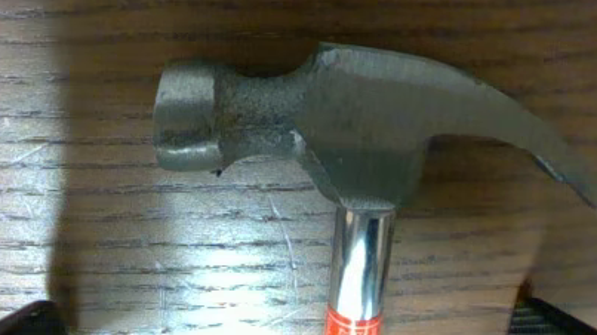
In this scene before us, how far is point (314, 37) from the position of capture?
7.4 cm

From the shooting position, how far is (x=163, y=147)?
0.210ft

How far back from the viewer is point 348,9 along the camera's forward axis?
7.3cm

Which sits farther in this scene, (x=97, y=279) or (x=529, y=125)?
(x=97, y=279)

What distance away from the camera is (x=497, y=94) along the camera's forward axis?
0.068 meters

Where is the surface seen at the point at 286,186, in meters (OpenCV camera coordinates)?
(-0.002, 0.003, 0.085)

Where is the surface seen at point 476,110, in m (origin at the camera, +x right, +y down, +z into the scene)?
(0.025, -0.008, 0.068)

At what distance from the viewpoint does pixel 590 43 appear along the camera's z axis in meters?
0.075

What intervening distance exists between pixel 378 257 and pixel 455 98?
1.13 inches

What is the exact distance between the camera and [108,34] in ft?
0.241

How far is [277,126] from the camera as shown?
2.54 inches

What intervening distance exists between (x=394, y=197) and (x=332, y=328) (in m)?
0.030

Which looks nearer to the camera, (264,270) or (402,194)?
(402,194)

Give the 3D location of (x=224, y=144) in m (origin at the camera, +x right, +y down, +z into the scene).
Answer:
(-0.010, -0.003, 0.064)

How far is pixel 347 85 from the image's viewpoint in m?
0.064

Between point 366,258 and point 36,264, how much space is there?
2.49 inches

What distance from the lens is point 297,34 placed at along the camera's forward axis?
2.91 inches

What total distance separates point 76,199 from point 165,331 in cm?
3.3

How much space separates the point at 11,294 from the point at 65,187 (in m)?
0.029
